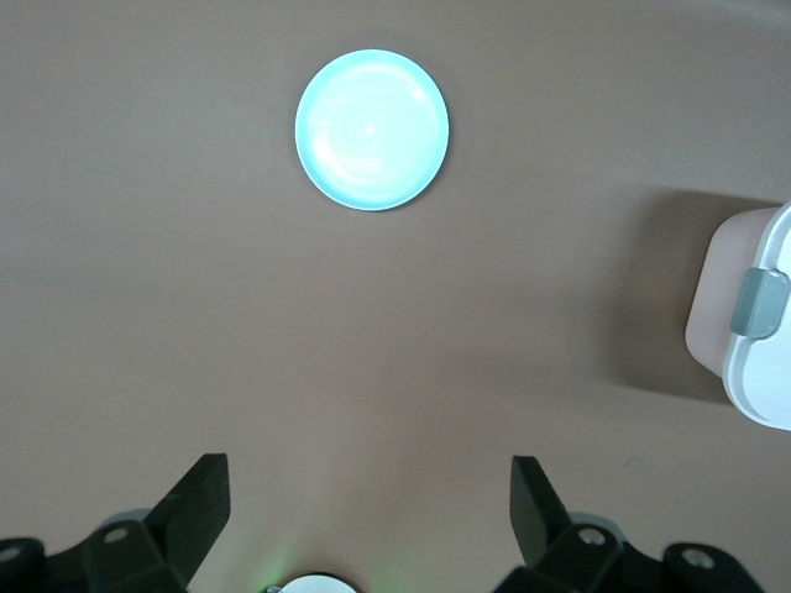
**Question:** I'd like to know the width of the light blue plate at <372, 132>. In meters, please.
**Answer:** Looks like 0.184 meters.

